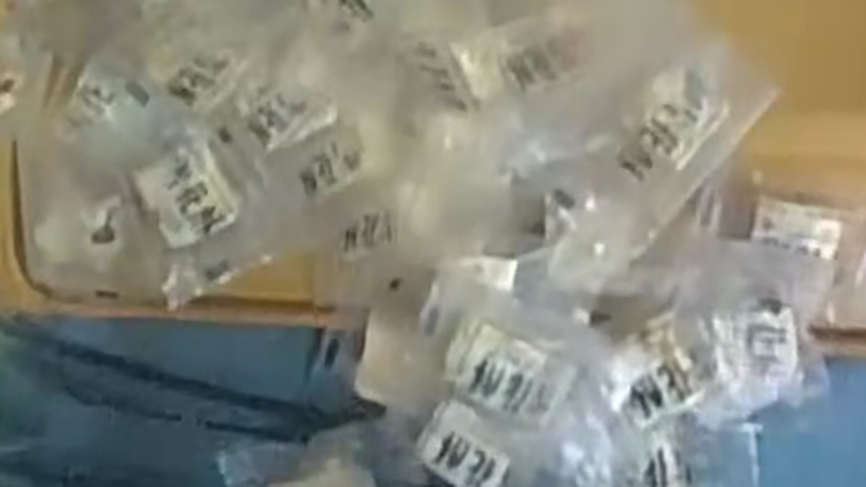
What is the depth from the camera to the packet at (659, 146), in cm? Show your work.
Edges: (742, 60), (554, 264)
True size across the view ~ 9.8 cm
Size in the image = sqrt((742 - 554)**2 + (264 - 60)**2) = 277 px
Focal length ~ 1210 px
Distance = focal length * true size / size in the image = 1210 * 9.8 / 277 = 42.8 cm
